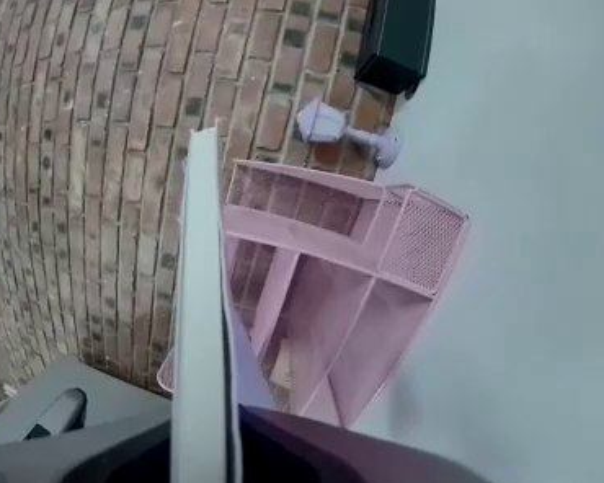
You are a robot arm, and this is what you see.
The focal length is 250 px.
I need to know which of the point at (400, 248) and the point at (62, 121) is farther from the camera. -> The point at (62, 121)
Estimate the depth separation of the point at (25, 353) relative to the point at (415, 219). (Unit: mm) -> 316 mm
Need the farther of the point at (38, 105) and the point at (373, 394) from the camera. -> The point at (38, 105)
